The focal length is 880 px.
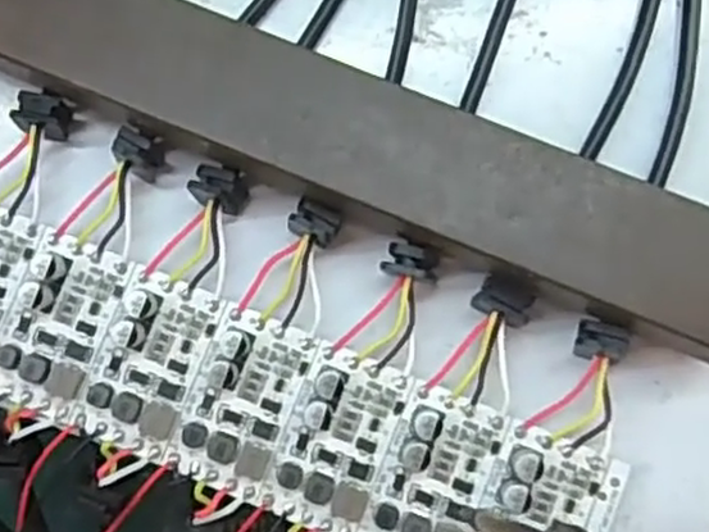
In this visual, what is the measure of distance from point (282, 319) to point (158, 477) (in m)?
0.046

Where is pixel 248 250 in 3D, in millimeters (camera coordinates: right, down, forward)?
(-26, -4, 214)

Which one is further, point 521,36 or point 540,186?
point 521,36

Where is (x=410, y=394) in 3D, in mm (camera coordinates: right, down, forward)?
(13, 30, 208)

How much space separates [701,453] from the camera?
0.212 meters

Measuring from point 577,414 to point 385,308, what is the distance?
0.050 metres

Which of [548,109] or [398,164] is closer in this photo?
[398,164]

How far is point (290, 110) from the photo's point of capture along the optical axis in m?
0.198

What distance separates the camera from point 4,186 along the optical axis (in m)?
0.211

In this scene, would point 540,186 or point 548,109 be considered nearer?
point 540,186

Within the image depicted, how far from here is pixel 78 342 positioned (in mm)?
209

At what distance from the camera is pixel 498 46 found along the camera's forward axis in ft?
0.715

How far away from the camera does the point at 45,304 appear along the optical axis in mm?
209

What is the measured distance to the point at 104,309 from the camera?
0.689 ft

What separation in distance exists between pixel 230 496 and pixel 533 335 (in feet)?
0.266

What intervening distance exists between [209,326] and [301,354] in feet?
0.075

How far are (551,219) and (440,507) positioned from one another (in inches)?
2.76

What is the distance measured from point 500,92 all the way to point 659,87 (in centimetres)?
3.9

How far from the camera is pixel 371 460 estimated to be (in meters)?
0.208

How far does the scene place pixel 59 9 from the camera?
0.198 metres

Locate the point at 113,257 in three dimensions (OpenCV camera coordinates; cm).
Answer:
(-5.8, -0.2, 21.1)
